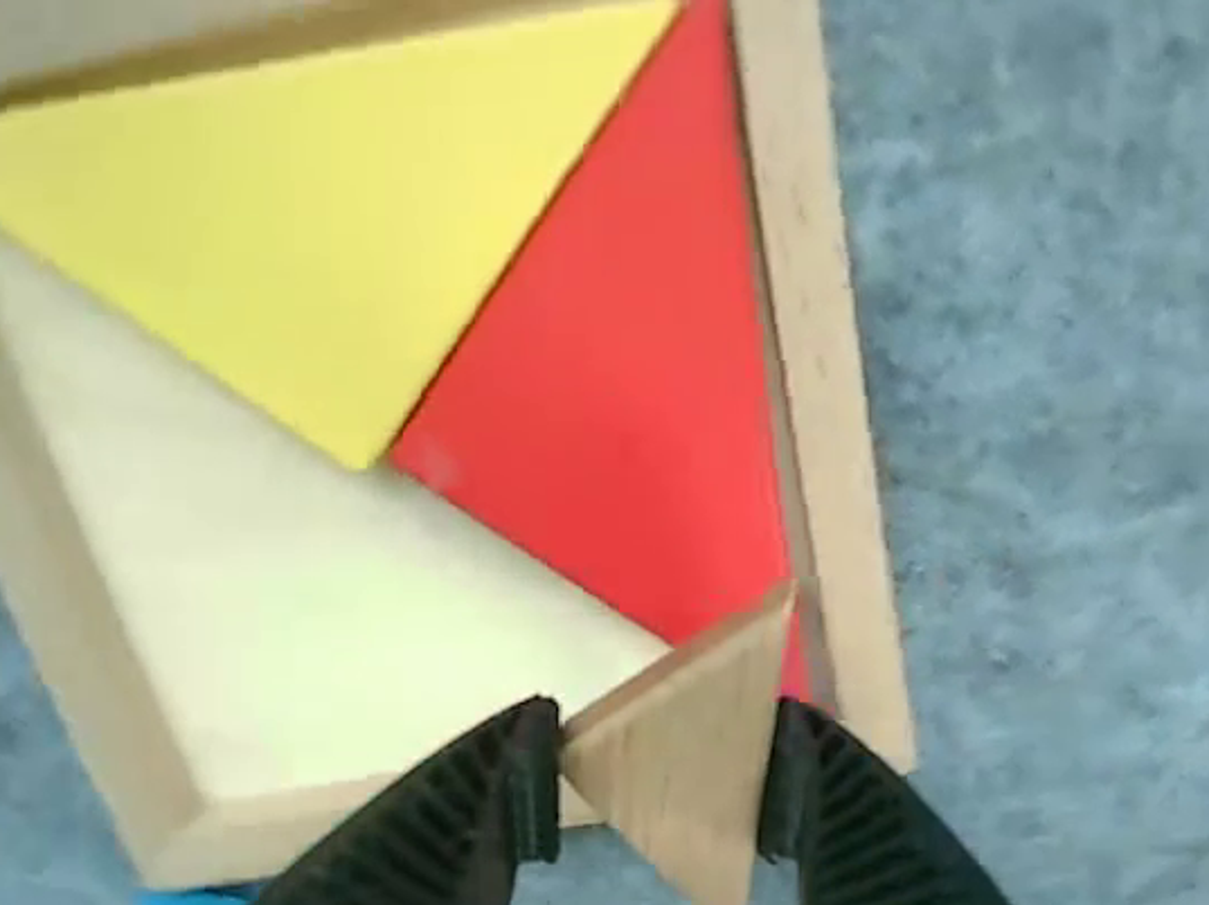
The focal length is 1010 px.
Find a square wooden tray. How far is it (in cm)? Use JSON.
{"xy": [818, 386], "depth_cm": 12.2}
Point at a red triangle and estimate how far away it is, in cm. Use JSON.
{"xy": [597, 417], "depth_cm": 12.5}
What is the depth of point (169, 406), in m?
0.14
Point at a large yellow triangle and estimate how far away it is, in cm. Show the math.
Position in the image: (302, 212)
Opposite edges: (287, 59), (362, 466)
Apparent span = √((362 − 287)² + (466 − 59)²) = 414 px
True span ≈ 4.7 cm
Depth = focal length × true span / apparent span = 1010 × 4.7 / 414 = 11.5 cm
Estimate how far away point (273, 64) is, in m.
0.12
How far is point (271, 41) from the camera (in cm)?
11.8
